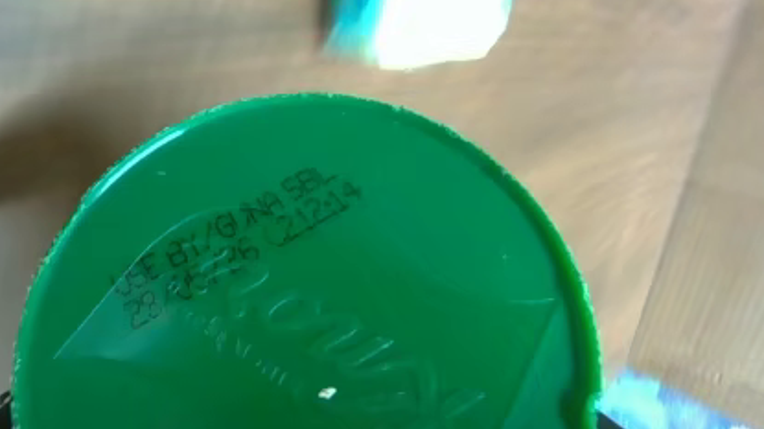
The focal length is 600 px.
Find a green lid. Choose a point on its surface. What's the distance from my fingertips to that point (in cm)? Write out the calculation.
Where the fingertips would meet: at (294, 402), depth: about 9.5 cm
Green lid: at (308, 339), depth: about 6.6 cm
Forward = object depth - fingertip depth = 6.6 - 9.5 = -2.9 cm
Right of the fingertips: about 0.2 cm
Down from the fingertips: about -1.7 cm
Straight-line distance = sqrt(forward^2 + right^2 + down^2) = sqrt((-2.9)^2 + 0.2^2 + (-1.7)^2) = 3.4 cm
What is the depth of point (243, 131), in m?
0.077
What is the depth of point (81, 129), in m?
0.126
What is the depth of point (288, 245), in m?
0.070
